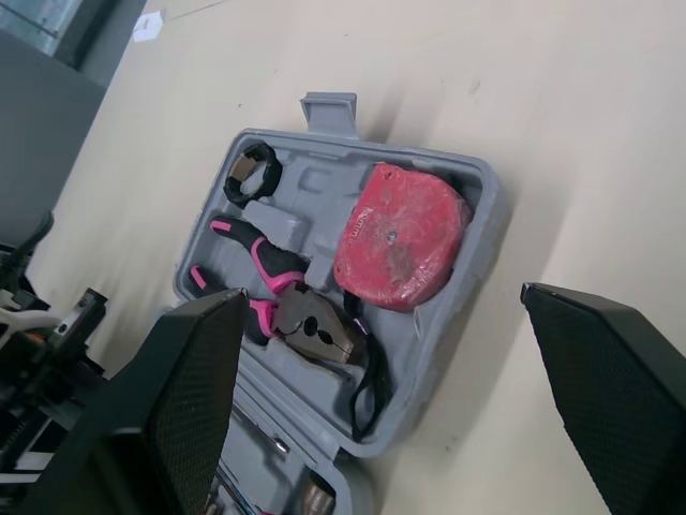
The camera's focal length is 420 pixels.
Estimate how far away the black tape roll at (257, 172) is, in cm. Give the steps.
Physical span ≈ 4.4 cm
Edge pixels: (234, 203), (274, 151)
Span in the image = √((274 - 234)² + (203 - 151)²) = 66 px
Distance from the camera = focal length · physical span / span in the image = 420 · 4.4 / 66 = 28.0 cm
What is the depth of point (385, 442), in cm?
15.8
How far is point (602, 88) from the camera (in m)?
0.167
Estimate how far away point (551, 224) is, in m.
0.164
